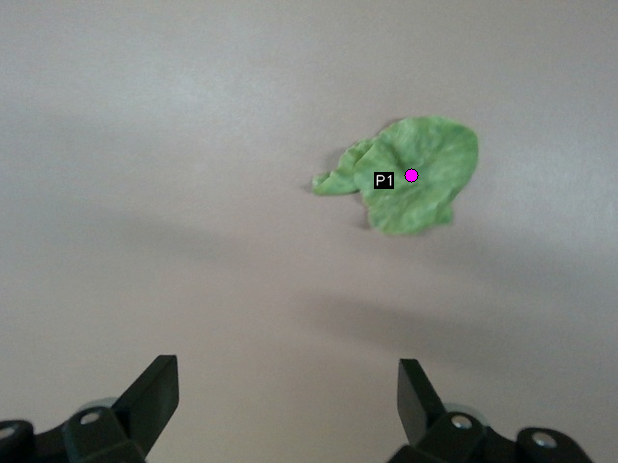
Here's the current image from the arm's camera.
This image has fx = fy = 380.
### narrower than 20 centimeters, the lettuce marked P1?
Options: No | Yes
Yes

